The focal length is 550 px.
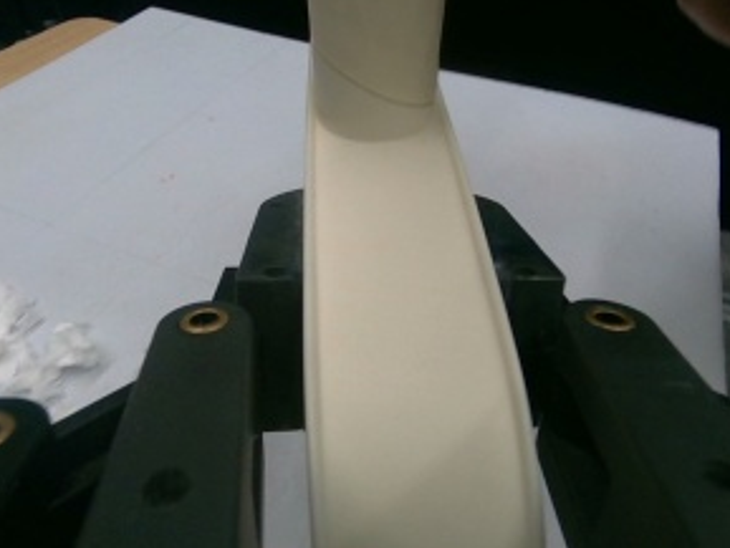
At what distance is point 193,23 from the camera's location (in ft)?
1.655

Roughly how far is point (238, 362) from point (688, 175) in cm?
37.6

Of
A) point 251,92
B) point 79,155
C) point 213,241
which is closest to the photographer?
point 213,241

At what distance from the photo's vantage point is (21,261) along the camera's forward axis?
0.913 feet

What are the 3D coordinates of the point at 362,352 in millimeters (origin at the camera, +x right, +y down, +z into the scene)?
(0, 10, 72)

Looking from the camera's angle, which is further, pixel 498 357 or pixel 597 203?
pixel 597 203

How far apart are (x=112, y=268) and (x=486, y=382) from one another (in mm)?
254

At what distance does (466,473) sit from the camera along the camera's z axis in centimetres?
6.4

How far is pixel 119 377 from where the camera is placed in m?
0.232

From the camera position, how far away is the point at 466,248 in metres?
0.083

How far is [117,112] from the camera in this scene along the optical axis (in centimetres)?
38.8

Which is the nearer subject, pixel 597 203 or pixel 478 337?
pixel 478 337

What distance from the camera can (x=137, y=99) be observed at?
40.0 cm

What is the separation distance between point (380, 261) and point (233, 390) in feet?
0.096

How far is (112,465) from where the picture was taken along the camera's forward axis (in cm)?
5.3

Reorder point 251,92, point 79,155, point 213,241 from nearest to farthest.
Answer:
point 213,241 → point 79,155 → point 251,92

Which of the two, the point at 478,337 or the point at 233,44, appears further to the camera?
the point at 233,44

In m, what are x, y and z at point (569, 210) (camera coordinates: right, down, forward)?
(0.121, -0.037, 0.328)

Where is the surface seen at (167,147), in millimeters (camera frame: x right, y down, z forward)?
(-130, -83, 358)

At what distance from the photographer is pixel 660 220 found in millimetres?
325

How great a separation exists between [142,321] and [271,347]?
0.192 meters

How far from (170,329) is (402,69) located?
59 millimetres
